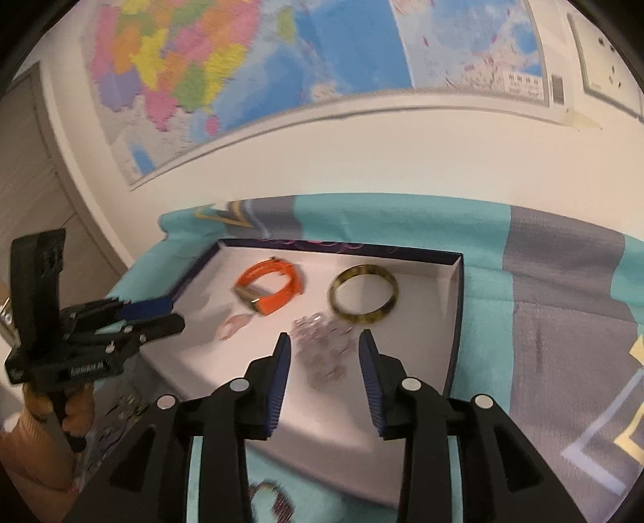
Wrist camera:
### how far away is the surface at (514, 316) from the camera in this shot
Roughly 6.0 inches.

### the camera and the surface at (175, 123) less than 24 inches apart?
Yes.

### From the surface at (384, 129), how far is the surface at (291, 141)?
Roughly 4.5 inches.

